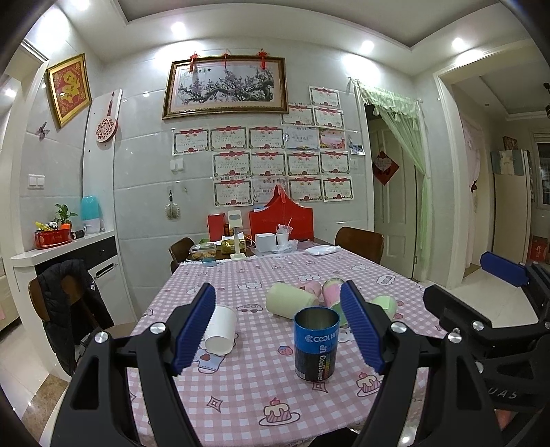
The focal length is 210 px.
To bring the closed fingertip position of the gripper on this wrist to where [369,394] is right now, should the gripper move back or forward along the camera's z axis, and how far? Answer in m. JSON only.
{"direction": "forward", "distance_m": 0.086}

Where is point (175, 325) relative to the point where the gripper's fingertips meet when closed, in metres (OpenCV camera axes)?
(-0.042, 0.006, -0.055)

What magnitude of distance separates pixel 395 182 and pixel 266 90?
5.784 ft

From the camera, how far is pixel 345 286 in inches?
4.23

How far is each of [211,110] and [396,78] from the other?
2.055m

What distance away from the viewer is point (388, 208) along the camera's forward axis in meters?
2.318

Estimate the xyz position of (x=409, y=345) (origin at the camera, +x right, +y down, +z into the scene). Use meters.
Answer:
(0.051, 0.044, 0.060)

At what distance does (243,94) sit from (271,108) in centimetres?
24.6

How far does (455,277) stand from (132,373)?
2.658 m

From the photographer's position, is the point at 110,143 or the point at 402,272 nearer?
the point at 110,143

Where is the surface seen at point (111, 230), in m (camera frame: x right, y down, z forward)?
(-1.227, 0.006, 1.229)

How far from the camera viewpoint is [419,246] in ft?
6.571

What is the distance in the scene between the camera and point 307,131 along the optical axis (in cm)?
151.4

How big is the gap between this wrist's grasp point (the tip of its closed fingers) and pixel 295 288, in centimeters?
35.5

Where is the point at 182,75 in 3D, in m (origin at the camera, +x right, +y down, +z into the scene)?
(-0.743, -1.231, 1.231)

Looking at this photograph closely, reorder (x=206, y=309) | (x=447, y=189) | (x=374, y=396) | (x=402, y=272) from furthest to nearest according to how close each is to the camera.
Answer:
(x=402, y=272) → (x=447, y=189) → (x=374, y=396) → (x=206, y=309)

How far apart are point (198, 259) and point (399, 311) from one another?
0.910 metres

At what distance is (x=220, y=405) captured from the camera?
21.7 centimetres

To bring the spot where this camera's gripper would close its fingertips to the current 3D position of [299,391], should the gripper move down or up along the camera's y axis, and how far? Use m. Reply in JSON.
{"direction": "down", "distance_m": 0.204}

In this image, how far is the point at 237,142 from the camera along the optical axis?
142.0 cm

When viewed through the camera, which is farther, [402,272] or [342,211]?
[402,272]

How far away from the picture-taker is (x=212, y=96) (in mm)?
1317

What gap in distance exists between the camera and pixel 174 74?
1.214 metres

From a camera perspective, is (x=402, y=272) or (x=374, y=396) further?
(x=402, y=272)

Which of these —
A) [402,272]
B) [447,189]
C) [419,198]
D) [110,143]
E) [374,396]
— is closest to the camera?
[374,396]

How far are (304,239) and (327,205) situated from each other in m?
0.405

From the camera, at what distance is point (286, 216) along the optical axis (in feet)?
4.416
